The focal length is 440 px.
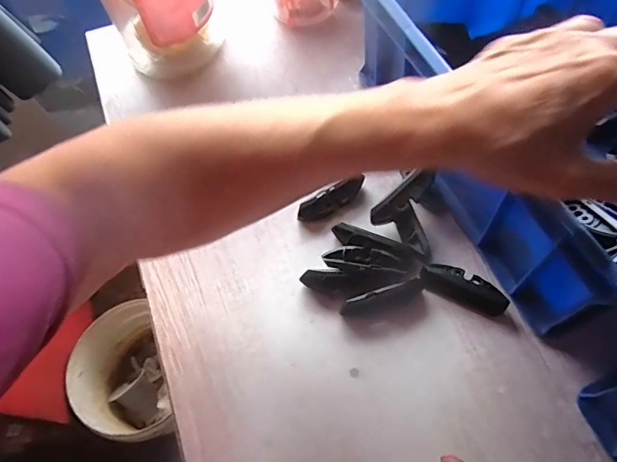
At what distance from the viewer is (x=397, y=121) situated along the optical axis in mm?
218

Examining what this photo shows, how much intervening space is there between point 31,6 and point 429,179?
101.9 centimetres

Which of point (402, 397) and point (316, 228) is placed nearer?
point (402, 397)

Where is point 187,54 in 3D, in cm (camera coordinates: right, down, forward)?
(-13.4, -19.6, 50.0)

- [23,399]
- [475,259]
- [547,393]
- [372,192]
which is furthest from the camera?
[23,399]

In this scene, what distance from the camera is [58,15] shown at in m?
1.013

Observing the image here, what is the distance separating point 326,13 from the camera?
0.534 metres

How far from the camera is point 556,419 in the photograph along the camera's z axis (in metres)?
0.315

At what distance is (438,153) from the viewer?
0.219m

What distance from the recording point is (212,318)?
0.376 metres

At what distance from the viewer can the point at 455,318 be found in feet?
1.168

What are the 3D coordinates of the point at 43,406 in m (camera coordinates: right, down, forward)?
(-0.479, 0.319, 0.829)

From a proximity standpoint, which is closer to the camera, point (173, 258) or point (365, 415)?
point (365, 415)

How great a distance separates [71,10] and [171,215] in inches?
39.38

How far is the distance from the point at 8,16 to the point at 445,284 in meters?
0.673

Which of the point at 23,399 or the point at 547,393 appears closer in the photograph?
the point at 547,393

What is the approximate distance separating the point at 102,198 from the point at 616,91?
26.1 centimetres

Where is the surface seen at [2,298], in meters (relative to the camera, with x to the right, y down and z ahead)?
(-0.133, 0.029, 0.200)

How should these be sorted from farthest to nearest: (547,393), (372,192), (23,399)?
(23,399) → (372,192) → (547,393)

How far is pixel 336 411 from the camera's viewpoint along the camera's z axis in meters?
0.335

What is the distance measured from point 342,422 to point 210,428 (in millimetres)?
99

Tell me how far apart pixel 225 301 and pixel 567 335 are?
279mm

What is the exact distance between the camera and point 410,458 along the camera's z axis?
31.4 centimetres
